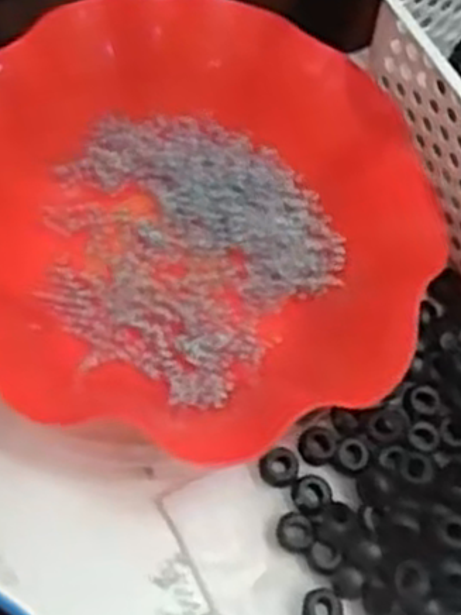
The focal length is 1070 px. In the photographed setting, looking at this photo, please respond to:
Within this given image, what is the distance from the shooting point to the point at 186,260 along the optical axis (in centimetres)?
53.0

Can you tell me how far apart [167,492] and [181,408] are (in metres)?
0.04

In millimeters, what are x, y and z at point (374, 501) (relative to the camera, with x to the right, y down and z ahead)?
(63, 85, 483)

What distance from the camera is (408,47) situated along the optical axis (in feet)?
1.66

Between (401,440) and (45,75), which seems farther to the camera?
(45,75)

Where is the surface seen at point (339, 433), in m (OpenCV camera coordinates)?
(0.049, 0.057, 0.496)

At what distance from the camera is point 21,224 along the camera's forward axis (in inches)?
20.22

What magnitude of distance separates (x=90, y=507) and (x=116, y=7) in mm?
243

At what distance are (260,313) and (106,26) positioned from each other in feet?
0.55

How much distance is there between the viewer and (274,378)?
48.6cm

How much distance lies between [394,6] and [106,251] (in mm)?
180

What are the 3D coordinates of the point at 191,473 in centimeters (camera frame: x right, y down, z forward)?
(-1.8, 7.3, 48.5)

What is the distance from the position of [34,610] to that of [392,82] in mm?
298

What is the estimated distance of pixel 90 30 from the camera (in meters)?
0.54

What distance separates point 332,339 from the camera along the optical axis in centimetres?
48.5

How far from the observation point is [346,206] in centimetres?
53.3

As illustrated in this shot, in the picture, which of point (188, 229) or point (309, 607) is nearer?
point (309, 607)

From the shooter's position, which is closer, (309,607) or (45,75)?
(309,607)

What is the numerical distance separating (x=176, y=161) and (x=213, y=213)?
3.4 centimetres

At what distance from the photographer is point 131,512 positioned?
0.48 meters

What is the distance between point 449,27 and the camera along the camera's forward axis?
581mm
